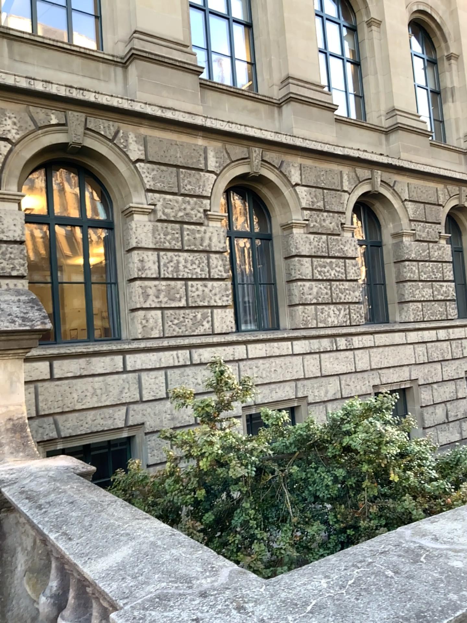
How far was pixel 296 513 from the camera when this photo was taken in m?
2.94

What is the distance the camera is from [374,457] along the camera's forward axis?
8.96 feet

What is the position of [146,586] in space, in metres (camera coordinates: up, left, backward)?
(-0.73, 0.22, -1.34)

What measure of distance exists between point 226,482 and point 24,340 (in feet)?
5.33

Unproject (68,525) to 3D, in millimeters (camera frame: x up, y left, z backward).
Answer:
(-776, 578, -1823)

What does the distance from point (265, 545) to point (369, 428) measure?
0.81 m

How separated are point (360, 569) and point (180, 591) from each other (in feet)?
1.52

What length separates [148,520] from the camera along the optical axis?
1771 millimetres

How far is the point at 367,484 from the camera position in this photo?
2.80m

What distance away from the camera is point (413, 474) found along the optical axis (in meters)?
2.87

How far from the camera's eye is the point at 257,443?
9.68ft

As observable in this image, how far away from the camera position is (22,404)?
3.45 metres

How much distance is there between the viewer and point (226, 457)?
2799 millimetres

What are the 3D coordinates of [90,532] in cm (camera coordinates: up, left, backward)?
(-76, 47, -172)

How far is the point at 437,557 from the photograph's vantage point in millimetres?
1402
